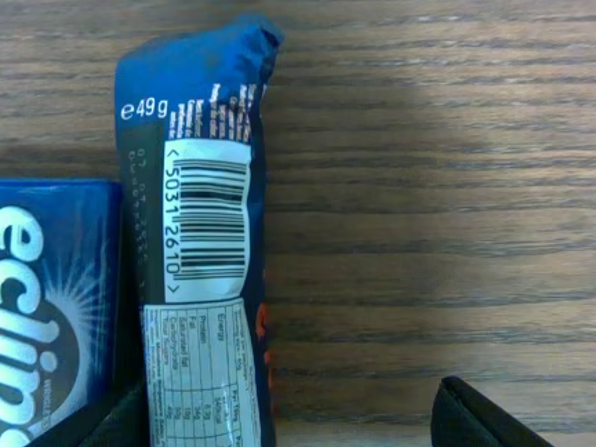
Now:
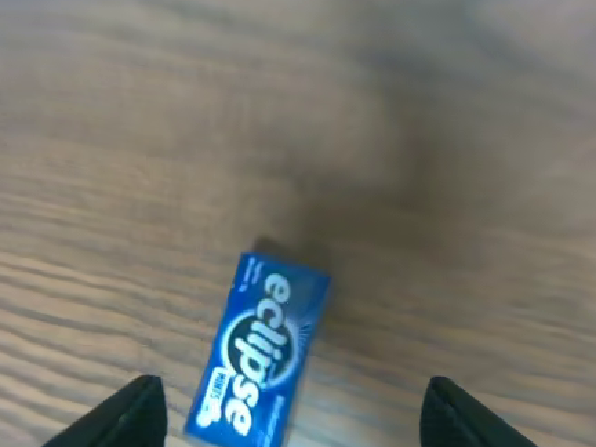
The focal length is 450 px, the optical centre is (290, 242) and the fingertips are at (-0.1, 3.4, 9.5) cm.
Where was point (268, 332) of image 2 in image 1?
[20, 325]
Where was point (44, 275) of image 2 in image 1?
out of view
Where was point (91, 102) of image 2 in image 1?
out of view
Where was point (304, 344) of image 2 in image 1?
[94, 326]
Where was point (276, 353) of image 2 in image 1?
[46, 360]
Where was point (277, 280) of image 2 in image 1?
[13, 220]
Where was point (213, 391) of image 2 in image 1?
out of view
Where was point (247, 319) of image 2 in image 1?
out of view
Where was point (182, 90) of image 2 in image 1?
out of view
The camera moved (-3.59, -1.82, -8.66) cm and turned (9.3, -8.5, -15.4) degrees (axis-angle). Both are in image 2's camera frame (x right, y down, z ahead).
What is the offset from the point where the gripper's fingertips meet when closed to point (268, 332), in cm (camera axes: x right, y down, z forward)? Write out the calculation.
Same point in image 1: (20, 325)
Lens distortion: small
With the camera's turn undone = (20, 325) rotated by (-9.3, 8.5, 15.4) degrees = (76, 329)
Shift in x = 76 − 268 = -192 px
Pixels from centre = 76 − 290 = -214 px
Depth = (focal length × move right − pixels from centre × move ahead) / shift = (450 × (-3.59) − (-214) × (-8.66)) / (-192) = (-1615.5 − 1853.24) / (-192) = -3468.74 / (-192) = 18.1 cm
Right of the camera = (x − centre x) × depth / focal length = (268 − 290) × 18.1 / 450 = -0.9 cm
Down from the camera = (y − centre y) × depth / focal length = (332 − 242) × 18.1 / 450 = 3.6 cm
From the fingertips = (right, down, depth) − fingertips = (-0.9, 3.6, 18.1) − (-0.1, 3.4, 9.5) = (-0.8, 0.2, 8.6) cm
Would the fingertips close on that exact spot? no
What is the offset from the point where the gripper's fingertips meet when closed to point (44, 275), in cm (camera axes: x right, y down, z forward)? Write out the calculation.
Same point in image 1: out of view, so can't triangulate
Depth ≈ 22.2 cm
Right of the camera ≈ -12.3 cm
Down from the camera ≈ 1.6 cm
From the fingertips = (right, down, depth) − fingertips = (-12.3, 1.6, 22.2) − (-0.1, 3.4, 9.5) = (-12.2, -1.8, 12.7) cm
Would the fingertips close on that exact spot? no
